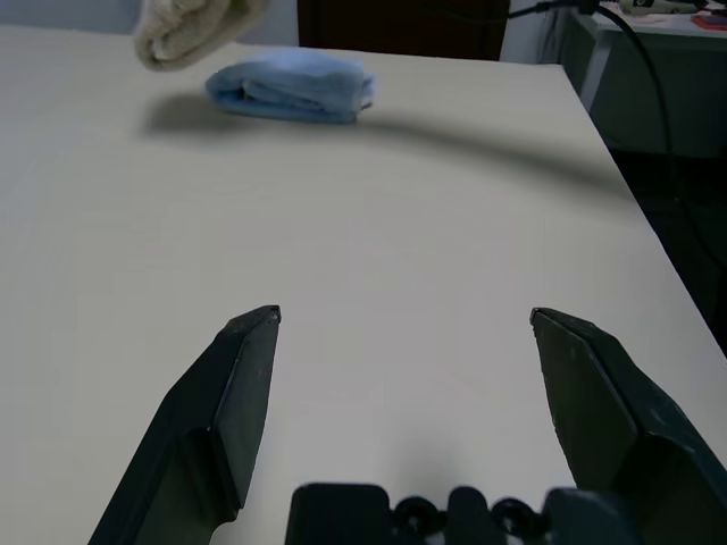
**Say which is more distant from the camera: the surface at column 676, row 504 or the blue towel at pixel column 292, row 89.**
The blue towel at pixel column 292, row 89

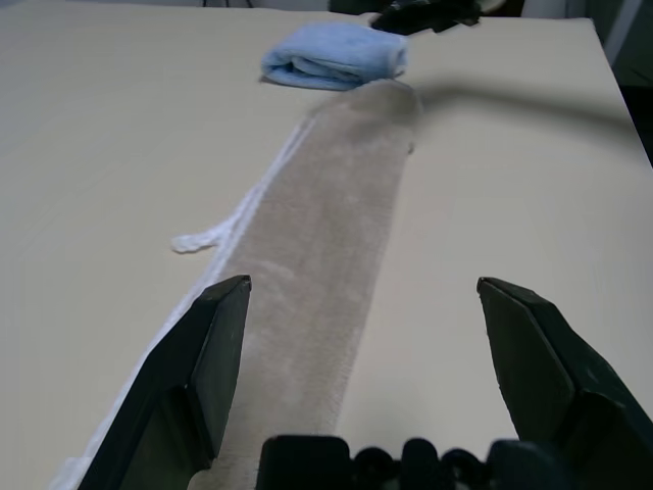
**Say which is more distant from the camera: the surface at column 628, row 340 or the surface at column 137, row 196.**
The surface at column 137, row 196

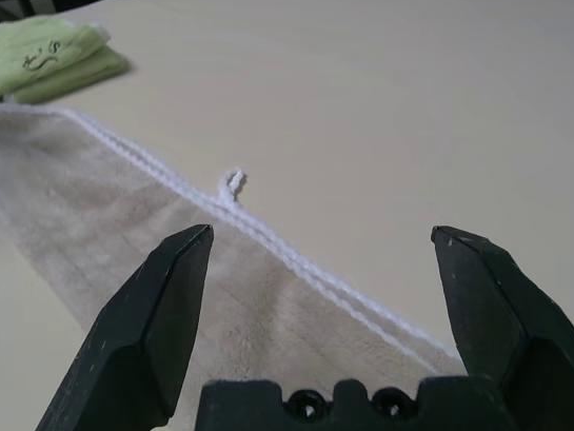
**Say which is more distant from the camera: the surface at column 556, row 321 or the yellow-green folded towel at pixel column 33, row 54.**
The yellow-green folded towel at pixel column 33, row 54

